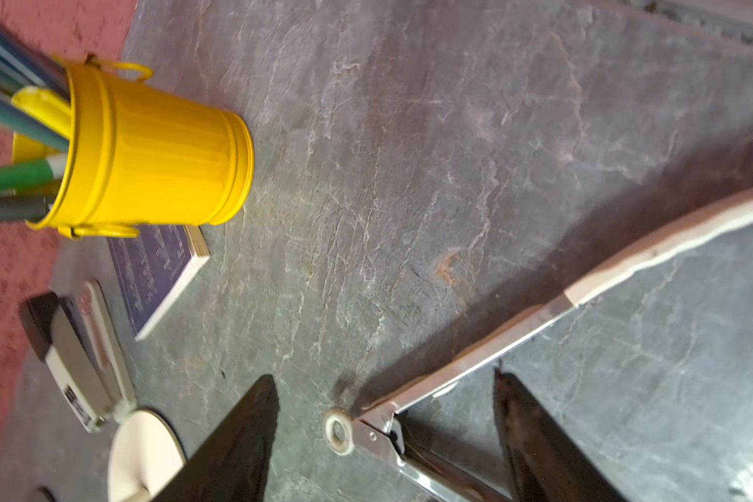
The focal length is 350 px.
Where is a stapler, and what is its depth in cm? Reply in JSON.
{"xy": [70, 334], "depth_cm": 34.5}
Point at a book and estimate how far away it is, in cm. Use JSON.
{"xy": [159, 260], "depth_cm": 31.8}
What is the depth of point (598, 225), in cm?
15.9
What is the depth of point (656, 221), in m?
0.149
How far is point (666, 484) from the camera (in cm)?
14.1
